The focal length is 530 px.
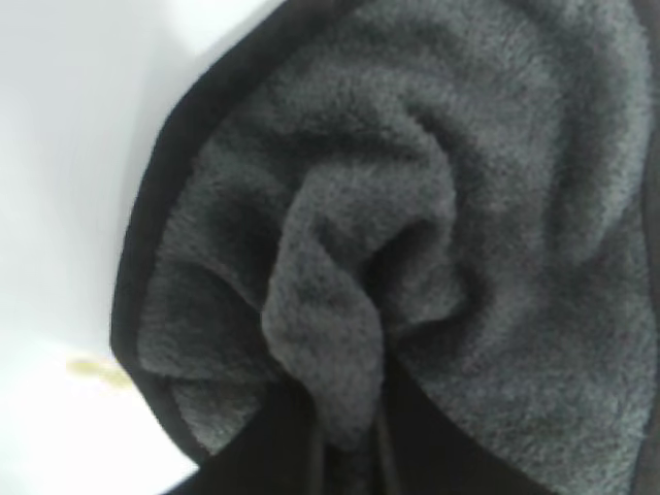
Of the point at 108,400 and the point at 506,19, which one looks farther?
the point at 108,400

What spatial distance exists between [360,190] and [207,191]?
0.125ft

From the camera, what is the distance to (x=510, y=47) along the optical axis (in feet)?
0.394

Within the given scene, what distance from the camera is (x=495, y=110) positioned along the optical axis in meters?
0.123

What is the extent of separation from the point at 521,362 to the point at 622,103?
0.067m

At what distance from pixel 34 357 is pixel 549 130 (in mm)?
141

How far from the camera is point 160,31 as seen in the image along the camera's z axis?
0.117 m

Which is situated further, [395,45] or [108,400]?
[108,400]

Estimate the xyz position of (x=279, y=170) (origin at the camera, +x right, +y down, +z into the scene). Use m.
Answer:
(-0.012, -0.015, 0.123)

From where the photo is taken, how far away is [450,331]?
13.3 cm

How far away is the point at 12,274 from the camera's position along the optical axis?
0.132m

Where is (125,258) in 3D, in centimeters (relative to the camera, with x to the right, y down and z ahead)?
(-5.1, 0.5, 13.0)

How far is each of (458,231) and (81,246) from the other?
9.2 cm

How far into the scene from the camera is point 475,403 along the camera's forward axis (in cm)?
13.5

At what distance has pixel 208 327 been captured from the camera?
0.127m

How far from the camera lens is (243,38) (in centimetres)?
11.9

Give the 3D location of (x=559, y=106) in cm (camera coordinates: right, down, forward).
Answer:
(5.3, -3.1, 12.6)

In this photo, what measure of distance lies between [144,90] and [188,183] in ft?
0.075

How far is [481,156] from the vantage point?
0.123 m
